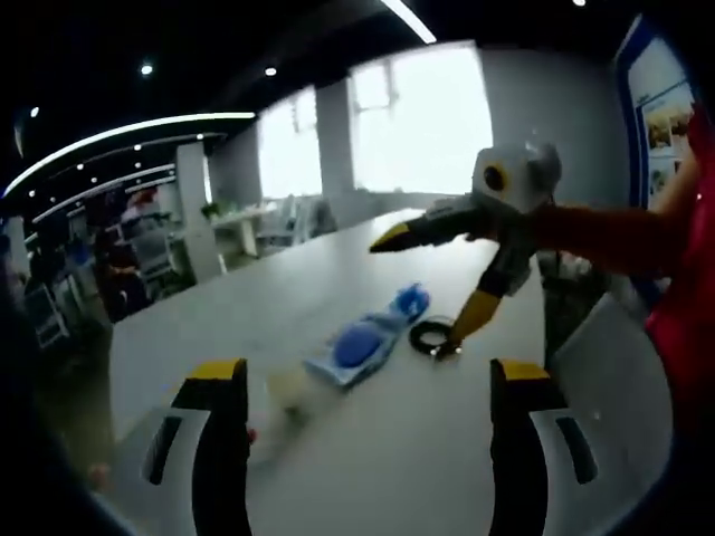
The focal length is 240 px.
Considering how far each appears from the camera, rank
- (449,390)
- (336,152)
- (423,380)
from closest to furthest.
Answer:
(449,390) < (423,380) < (336,152)

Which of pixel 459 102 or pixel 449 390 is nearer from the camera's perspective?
pixel 449 390

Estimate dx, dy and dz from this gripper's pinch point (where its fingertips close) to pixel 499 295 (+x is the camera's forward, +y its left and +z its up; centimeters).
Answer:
(4.4, -11.0, 2.4)

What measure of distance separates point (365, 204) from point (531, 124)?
183.2 cm

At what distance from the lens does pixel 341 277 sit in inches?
33.04

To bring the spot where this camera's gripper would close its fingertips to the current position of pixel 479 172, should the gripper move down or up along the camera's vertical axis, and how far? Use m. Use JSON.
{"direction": "up", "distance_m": 0.134}

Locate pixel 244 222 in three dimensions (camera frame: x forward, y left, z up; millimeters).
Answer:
(3317, 1914, 627)

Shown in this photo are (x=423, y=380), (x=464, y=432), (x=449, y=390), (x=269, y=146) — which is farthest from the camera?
(x=269, y=146)

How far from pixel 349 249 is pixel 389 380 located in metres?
0.819

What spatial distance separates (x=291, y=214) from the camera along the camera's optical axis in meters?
2.788

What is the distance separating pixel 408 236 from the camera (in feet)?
0.739

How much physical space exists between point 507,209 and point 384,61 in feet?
10.477

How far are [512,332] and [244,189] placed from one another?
540.5 centimetres

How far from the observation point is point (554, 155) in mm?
144

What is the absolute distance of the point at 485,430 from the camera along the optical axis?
256 millimetres

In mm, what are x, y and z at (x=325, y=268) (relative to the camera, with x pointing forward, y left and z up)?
(933, 163, -22)

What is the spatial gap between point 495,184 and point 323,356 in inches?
16.35

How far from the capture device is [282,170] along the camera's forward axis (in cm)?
373.1

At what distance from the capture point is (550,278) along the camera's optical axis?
1.351 metres

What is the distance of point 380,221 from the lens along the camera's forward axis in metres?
1.752

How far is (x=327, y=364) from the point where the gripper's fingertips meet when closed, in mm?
336

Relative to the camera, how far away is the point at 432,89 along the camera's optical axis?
2.048 meters

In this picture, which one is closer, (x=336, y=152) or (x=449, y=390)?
(x=449, y=390)

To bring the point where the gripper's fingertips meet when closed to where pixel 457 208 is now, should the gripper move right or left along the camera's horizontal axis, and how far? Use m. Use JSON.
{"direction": "right", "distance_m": 0.097}

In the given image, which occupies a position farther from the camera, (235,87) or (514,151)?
(235,87)

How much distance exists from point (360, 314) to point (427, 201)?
221.8cm

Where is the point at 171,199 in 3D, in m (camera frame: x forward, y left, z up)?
(3.928, 4.493, 1.463)
